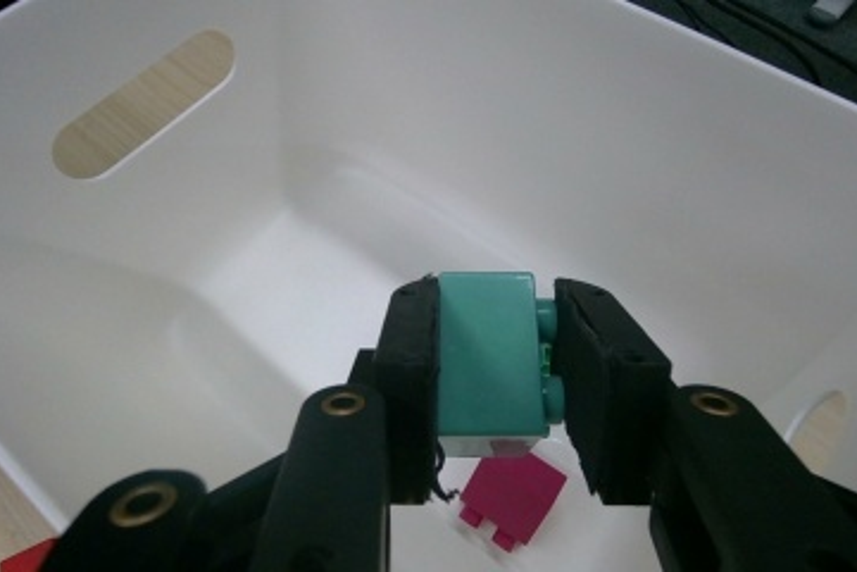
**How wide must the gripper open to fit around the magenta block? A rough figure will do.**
33 mm

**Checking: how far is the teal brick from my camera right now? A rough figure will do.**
95 mm

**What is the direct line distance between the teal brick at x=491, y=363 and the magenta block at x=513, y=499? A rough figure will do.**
131 mm

